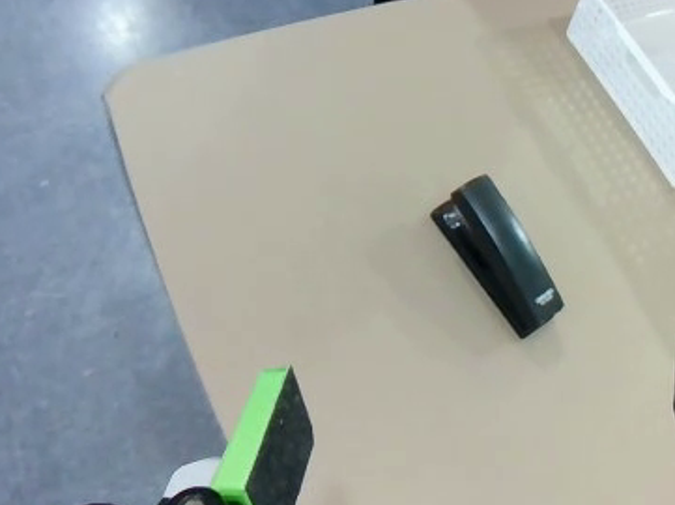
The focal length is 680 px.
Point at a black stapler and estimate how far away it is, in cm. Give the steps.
Pixel: (479, 223)
Edge pixels: (455, 190), (549, 319)
Size in pixels = √((549 − 455)² + (319 − 190)²) = 160 px
True size ≈ 11.2 cm
Depth = focal length × true size / size in pixels = 680 × 11.2 / 160 = 47.6 cm
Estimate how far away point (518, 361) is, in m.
0.479
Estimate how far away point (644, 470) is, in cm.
45.7
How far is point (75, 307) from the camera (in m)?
1.232
